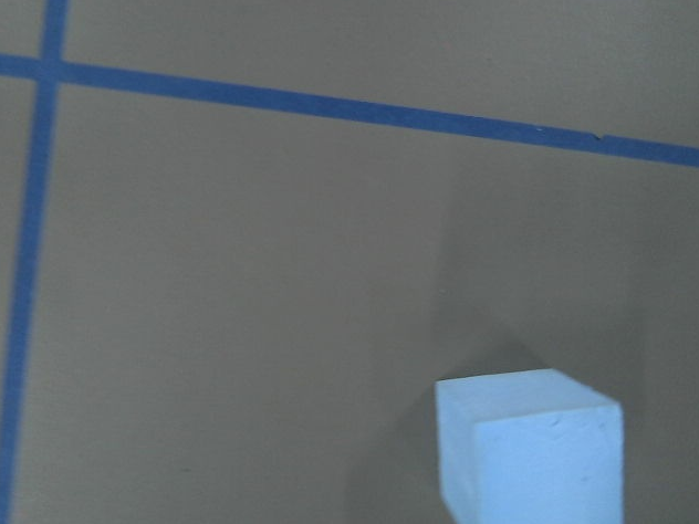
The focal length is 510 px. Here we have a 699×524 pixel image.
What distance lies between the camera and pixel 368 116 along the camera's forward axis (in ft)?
0.845

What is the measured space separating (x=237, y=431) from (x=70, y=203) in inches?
5.44

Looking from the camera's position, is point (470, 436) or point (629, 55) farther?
point (629, 55)

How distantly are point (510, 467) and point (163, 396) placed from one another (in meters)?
0.166

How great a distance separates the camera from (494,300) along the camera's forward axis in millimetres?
270

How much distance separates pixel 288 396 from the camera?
0.859 feet

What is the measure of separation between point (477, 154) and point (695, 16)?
0.466ft

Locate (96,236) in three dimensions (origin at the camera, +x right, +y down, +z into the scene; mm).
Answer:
(-122, -13, 248)

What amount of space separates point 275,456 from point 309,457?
0.056 feet

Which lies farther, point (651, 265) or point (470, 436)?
point (651, 265)

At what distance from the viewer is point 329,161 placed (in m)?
0.257

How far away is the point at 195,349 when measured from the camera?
10.08 inches

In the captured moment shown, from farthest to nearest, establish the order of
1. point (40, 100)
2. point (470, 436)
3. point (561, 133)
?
point (561, 133) → point (40, 100) → point (470, 436)

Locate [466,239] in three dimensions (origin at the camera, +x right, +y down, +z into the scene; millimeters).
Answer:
(61, -12, 266)

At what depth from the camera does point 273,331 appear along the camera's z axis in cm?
25.9

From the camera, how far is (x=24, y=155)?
0.243m

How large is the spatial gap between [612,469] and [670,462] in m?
0.109

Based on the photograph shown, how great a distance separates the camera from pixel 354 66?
0.256 m

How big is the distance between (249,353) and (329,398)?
4.7 centimetres

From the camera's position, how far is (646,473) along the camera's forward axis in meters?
0.284

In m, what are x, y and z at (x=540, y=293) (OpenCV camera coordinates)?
(0.101, 0.017, 0.272)

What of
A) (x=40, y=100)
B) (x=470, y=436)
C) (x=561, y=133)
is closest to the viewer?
(x=470, y=436)
